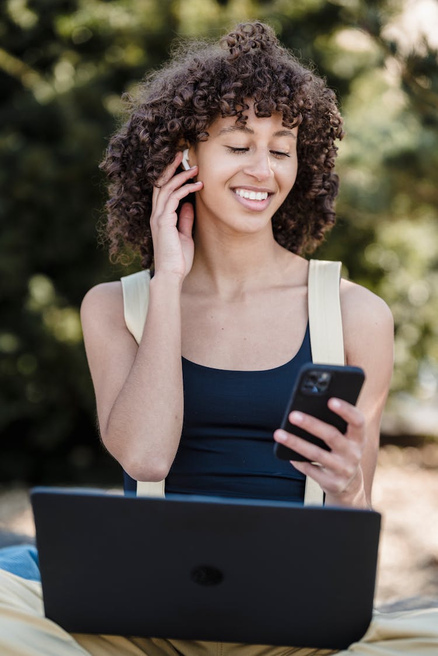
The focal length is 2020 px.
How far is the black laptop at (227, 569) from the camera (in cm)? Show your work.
Edges: (37, 553), (376, 575)
Real size ≈ 35.9 cm
Apparent size = √((376 - 37)² + (575 - 553)²) = 340 px
Depth = focal length · real size / apparent size = 2020 · 35.9 / 340 = 213.3 cm
